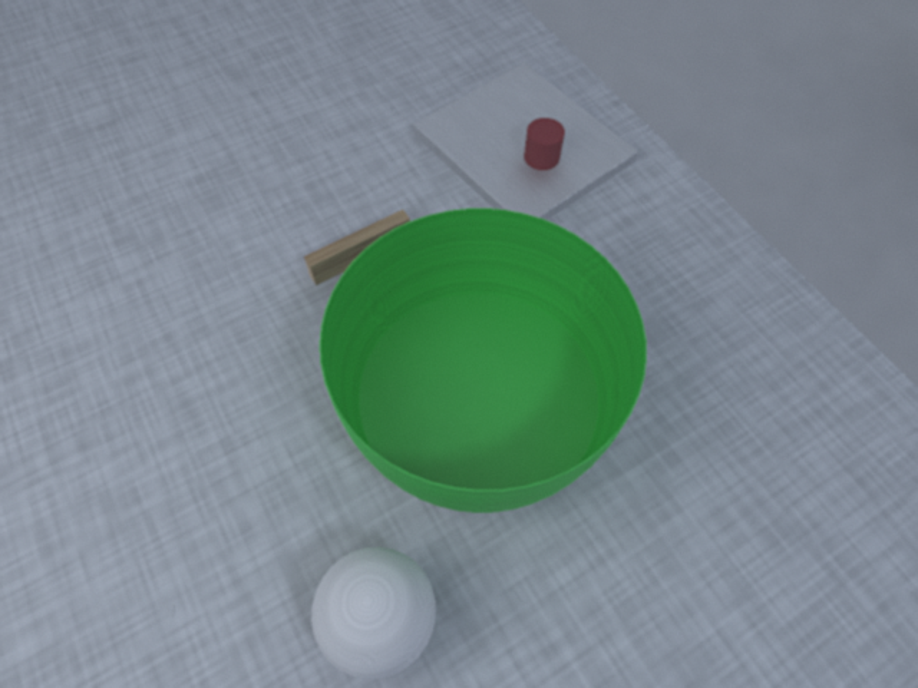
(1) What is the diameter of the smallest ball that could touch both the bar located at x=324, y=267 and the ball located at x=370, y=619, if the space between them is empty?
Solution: around 7.1 in
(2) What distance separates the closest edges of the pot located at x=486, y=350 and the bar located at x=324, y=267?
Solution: around 1.8 in
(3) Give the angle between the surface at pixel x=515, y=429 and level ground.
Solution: around 0 degrees
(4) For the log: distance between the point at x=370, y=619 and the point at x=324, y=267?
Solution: around 8.8 in
